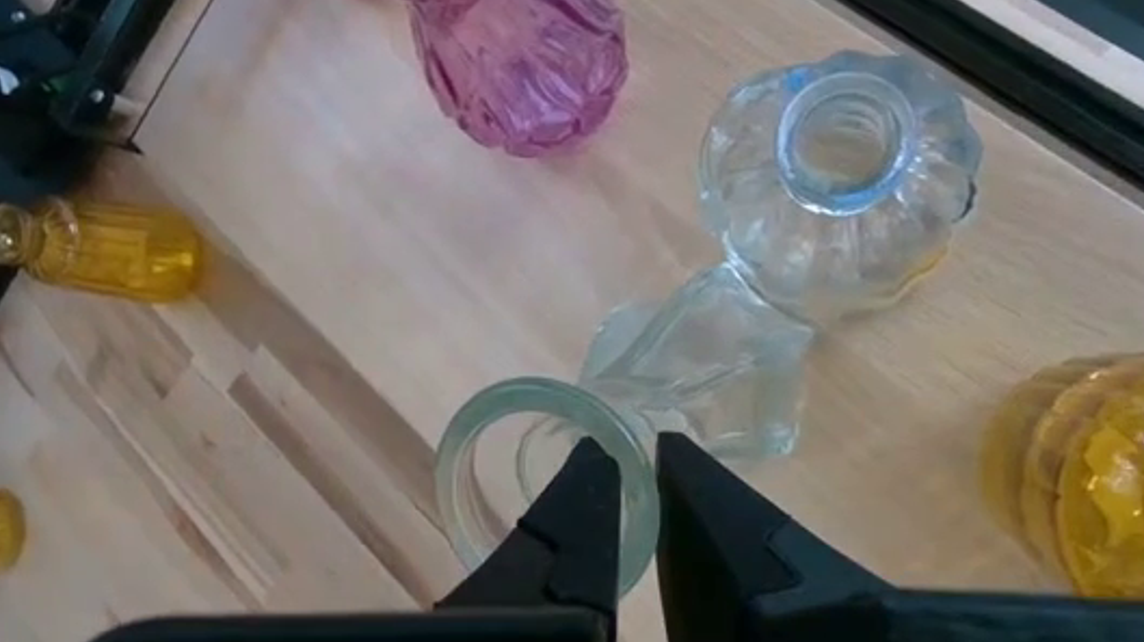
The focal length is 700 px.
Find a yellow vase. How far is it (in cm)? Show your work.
Pixel: (100, 247)
Opposite edges: (88, 288), (96, 205)
Apparent size = √((96 − 88)² + (288 − 205)²) = 83 px
True size ≈ 5.1 cm
Distance from the camera = focal length × true size / apparent size = 700 × 5.1 / 83 = 43.0 cm
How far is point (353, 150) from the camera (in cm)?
27.1
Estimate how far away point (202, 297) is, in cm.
48.4
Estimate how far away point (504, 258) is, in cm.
25.0
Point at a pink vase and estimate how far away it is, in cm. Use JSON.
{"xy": [517, 22], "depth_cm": 18.3}
